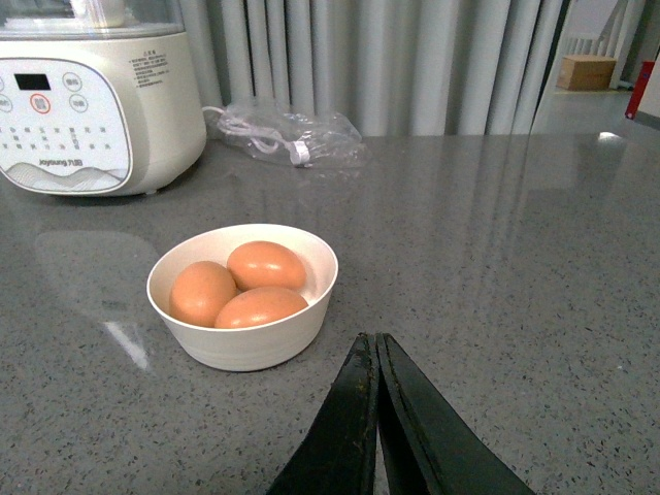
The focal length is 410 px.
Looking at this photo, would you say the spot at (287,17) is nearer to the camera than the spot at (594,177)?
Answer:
No.
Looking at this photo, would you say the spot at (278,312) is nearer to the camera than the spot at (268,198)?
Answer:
Yes.
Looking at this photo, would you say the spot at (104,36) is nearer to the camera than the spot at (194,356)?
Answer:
No.
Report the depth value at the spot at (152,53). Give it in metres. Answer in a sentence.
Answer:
The camera is 0.406 m from the spot at (152,53).
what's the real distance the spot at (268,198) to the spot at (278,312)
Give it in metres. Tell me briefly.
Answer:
~0.262 m
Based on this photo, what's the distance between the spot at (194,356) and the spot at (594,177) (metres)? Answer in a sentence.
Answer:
I get 0.523 m.
